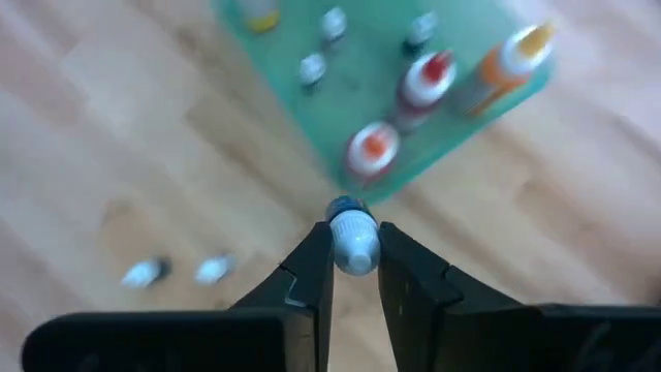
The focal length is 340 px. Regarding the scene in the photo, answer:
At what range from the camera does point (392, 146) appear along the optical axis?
20.8 centimetres

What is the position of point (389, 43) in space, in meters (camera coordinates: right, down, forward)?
(0.057, -0.134, 0.319)

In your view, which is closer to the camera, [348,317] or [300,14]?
[348,317]

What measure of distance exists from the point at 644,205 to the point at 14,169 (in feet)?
1.892

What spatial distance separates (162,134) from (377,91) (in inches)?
8.04

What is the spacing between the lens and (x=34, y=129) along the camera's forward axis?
12.39 inches

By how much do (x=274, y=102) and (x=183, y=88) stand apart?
0.288ft

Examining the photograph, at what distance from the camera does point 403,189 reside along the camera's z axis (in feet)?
0.999

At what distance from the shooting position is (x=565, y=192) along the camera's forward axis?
0.302 meters

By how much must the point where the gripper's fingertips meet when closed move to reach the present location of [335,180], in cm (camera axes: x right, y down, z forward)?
(-0.5, -2.3, 19.6)

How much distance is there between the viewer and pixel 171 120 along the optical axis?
31.4cm

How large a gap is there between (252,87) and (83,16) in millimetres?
185

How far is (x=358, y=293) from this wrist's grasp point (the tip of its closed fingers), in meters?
0.202

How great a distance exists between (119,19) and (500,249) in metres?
0.420

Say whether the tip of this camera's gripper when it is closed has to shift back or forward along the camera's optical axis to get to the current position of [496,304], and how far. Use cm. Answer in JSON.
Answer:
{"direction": "back", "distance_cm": 4.8}

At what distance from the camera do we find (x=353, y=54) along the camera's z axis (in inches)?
12.54

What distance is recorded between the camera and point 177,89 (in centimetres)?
31.7

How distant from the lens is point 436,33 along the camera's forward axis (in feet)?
1.048

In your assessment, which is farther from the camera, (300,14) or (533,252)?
(300,14)

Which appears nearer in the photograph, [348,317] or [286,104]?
[348,317]

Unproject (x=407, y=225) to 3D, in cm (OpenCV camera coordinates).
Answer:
(7.0, 3.6, 30.1)

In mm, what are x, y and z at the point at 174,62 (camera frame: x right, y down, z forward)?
(-148, -117, 320)

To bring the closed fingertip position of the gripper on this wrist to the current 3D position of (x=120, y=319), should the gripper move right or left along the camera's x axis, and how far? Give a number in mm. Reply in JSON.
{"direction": "left", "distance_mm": 33}

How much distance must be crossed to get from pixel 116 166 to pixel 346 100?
22.2 cm

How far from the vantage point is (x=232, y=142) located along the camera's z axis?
311mm
